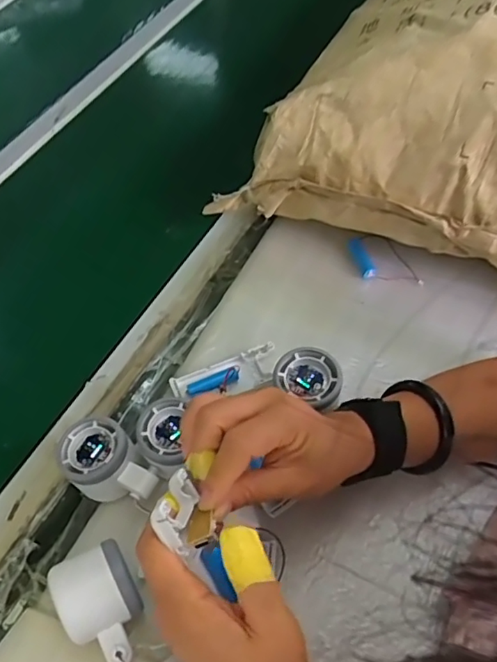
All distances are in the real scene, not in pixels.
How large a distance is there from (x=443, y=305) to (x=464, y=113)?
18.1 centimetres

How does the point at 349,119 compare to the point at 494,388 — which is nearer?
the point at 494,388

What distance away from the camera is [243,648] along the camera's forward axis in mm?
257

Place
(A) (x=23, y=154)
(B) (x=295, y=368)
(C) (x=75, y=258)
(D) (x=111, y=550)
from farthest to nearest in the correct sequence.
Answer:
1. (A) (x=23, y=154)
2. (C) (x=75, y=258)
3. (B) (x=295, y=368)
4. (D) (x=111, y=550)

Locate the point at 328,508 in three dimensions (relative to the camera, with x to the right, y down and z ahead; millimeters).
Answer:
(64, 144, 432)

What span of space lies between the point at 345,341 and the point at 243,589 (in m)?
0.32

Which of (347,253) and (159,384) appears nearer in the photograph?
(159,384)

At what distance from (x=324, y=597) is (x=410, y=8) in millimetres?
527

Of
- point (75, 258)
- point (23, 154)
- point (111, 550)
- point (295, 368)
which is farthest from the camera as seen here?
point (23, 154)

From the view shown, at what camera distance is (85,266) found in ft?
2.23

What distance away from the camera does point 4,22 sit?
1020mm

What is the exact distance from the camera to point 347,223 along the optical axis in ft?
1.80

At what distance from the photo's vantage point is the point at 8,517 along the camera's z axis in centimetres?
44.9

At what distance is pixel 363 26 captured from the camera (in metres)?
0.57

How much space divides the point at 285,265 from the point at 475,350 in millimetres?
206

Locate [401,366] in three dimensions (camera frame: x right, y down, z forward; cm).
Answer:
(14.4, 3.4, 51.7)

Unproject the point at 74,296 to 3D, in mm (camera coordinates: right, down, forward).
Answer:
(-223, -43, 693)

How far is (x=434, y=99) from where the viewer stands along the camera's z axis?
1.519 ft

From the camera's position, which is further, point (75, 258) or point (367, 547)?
point (75, 258)

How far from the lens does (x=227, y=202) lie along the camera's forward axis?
0.54 metres

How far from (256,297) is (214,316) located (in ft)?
0.15

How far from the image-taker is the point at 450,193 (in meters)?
0.48

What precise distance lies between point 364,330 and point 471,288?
0.12 metres
